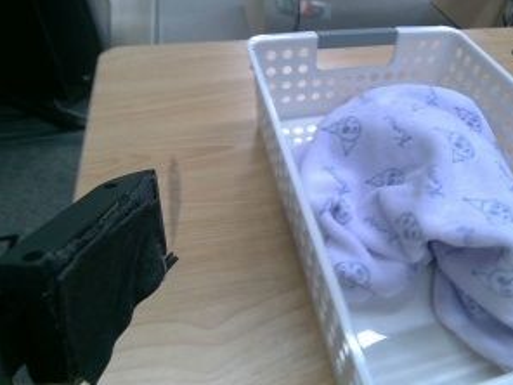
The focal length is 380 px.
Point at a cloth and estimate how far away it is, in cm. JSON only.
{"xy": [418, 198], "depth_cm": 22.0}
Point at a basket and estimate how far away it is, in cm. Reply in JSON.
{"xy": [390, 345], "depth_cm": 23.2}
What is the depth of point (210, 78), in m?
0.413
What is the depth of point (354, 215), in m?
0.252
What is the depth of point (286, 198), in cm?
26.6
